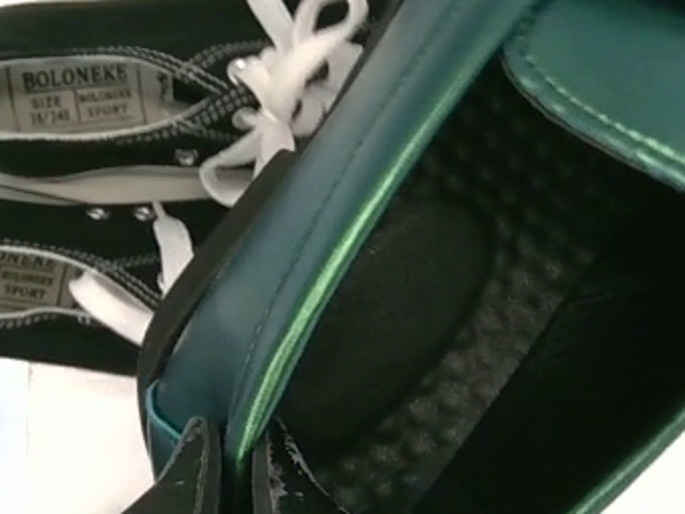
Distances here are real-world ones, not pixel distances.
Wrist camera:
Measure the straight-line distance from the point at (x=323, y=307) to the point at (x=113, y=428).
around 9.8 in
Checking: how far is the point at (x=277, y=490) from my camera right now?
around 4.0 in
which one is more distant the point at (x=29, y=339) or the point at (x=113, y=428)
the point at (x=113, y=428)
Judge whether the point at (x=160, y=140) lies more than 4.5 in away from the camera.
yep
Range to the point at (x=323, y=307)?
around 4.9 in
depth from camera for the point at (x=204, y=196)
around 11.9 in
how far away is the point at (x=277, y=490) from the point at (x=204, y=196)
around 8.4 in
I want to know how far the point at (x=111, y=109) is from the camera.
around 10.2 in
